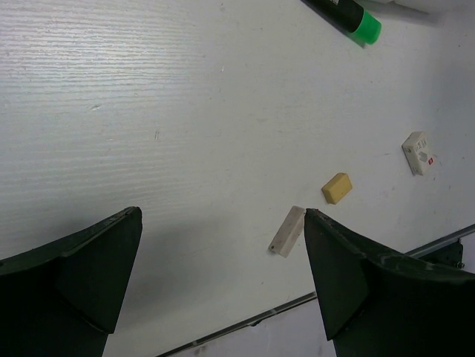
**Question:** The black marker at 349,14, left or right of the fingertips, and how much in centimetres?
**Answer:** right: 12.4

**Question:** Suppose you drive the end effector forward by 30 cm. Would you still come up short of the black marker at 349,14?
**Answer:** no

